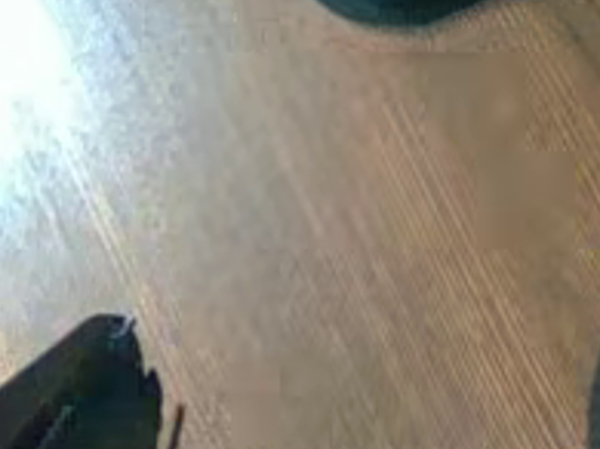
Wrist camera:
pixel (343, 441) depth estimate = 326 mm
line length pixel (103, 103) to pixel (380, 66) = 105 mm
pixel (183, 69) camera depth = 364 mm
direct distance pixel (183, 69)–pixel (546, 133) = 132 mm
